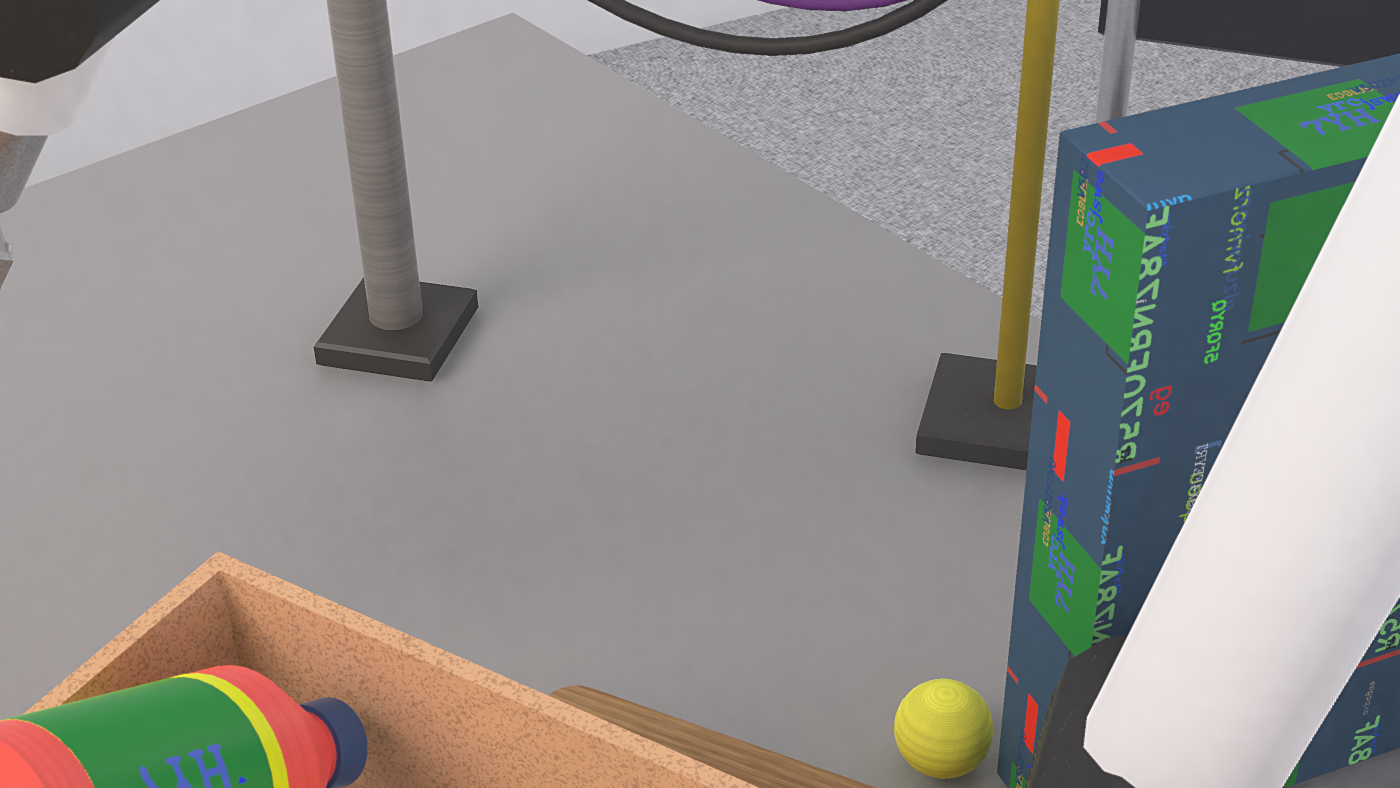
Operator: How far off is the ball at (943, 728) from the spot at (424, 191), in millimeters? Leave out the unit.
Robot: 542
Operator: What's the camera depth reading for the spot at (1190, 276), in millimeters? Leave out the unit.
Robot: 647
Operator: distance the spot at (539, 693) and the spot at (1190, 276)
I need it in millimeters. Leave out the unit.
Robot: 241
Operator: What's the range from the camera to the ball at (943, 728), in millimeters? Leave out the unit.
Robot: 817
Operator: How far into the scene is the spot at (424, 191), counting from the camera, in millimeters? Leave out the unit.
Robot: 1222
